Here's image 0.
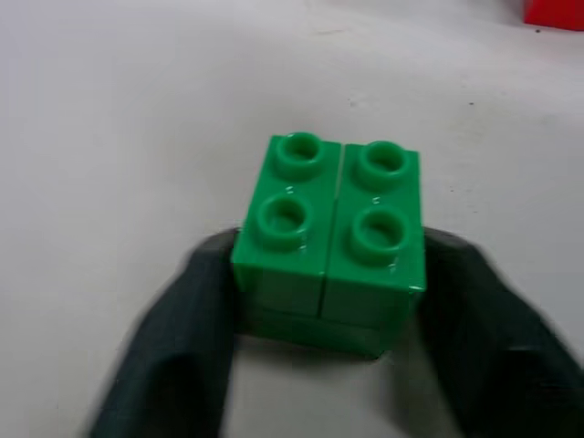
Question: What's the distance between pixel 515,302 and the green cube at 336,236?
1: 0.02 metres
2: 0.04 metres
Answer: 2

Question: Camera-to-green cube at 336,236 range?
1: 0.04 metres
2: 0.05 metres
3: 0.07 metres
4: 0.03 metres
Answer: 3

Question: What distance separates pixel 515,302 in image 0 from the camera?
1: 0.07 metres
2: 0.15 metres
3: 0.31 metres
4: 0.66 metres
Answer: 1

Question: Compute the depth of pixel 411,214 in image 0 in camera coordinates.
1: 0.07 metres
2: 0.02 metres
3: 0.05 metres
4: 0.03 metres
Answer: 1

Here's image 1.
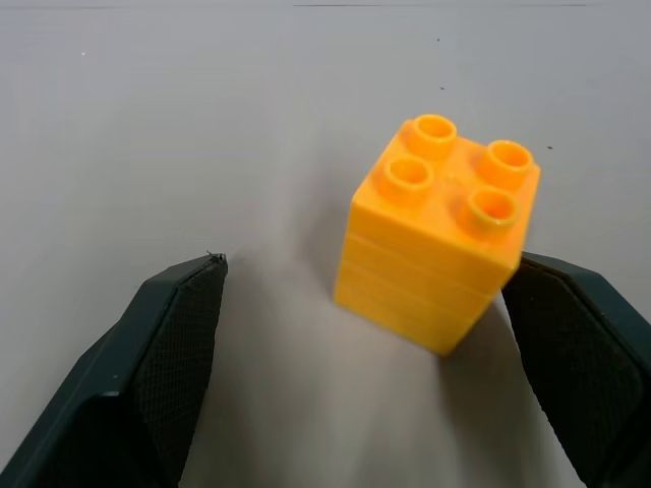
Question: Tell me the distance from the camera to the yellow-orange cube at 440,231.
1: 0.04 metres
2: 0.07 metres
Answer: 2

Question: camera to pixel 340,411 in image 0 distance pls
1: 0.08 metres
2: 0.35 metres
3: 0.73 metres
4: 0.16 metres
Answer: 1

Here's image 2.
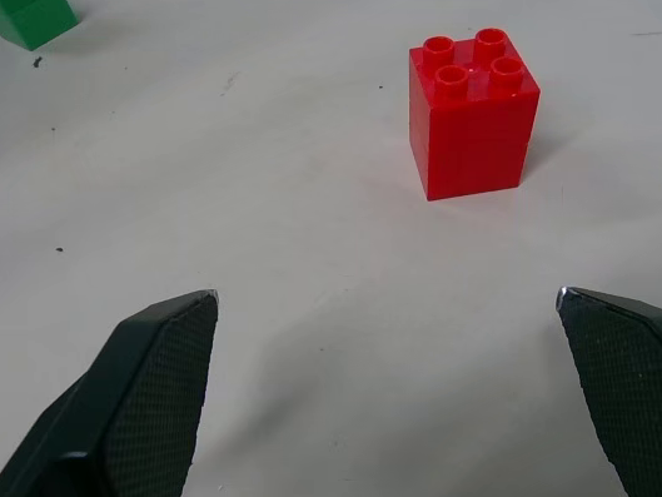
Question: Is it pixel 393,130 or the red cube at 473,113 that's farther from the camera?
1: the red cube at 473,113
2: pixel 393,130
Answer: 2

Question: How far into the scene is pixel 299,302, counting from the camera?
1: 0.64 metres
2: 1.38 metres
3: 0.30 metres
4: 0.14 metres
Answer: 4

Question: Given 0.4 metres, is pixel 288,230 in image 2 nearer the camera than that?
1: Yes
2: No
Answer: 1

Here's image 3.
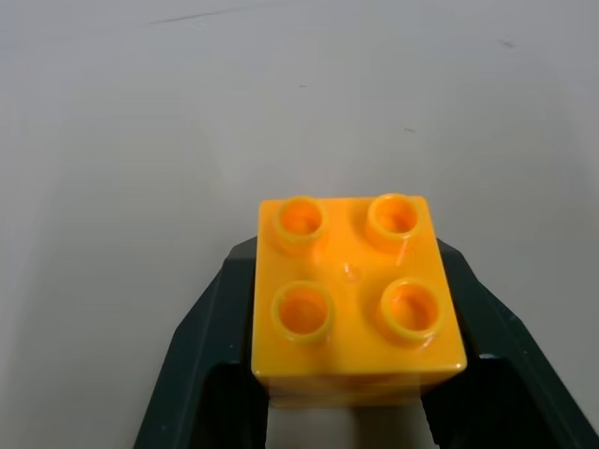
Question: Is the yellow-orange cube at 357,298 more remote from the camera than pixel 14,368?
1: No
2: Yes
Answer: 1

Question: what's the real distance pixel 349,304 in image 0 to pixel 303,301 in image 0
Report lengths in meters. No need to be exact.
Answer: 0.01 metres

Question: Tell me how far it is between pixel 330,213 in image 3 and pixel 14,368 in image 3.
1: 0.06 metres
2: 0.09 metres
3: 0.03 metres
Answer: 2

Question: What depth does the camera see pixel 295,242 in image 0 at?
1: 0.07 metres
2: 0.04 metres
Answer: 1

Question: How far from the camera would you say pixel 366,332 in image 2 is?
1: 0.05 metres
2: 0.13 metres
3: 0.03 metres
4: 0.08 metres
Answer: 2

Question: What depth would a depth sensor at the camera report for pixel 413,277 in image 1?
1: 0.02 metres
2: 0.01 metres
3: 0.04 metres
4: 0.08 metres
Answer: 4

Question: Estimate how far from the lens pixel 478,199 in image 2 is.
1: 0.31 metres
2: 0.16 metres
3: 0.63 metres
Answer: 2

